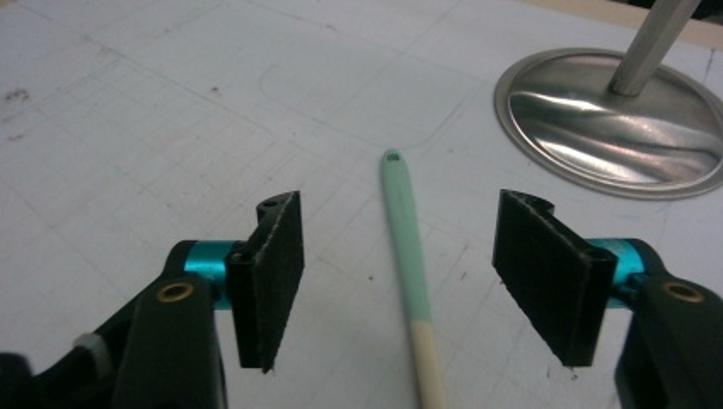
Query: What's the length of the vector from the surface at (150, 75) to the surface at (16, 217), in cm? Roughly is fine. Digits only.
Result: 14
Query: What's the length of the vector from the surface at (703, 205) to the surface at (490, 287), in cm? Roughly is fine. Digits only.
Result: 13
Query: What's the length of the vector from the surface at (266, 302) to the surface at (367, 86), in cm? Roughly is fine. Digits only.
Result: 23
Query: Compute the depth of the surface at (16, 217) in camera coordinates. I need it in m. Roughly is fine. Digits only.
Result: 0.21
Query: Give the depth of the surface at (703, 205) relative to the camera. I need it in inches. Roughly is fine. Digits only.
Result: 8
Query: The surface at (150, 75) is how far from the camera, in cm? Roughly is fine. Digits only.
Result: 29
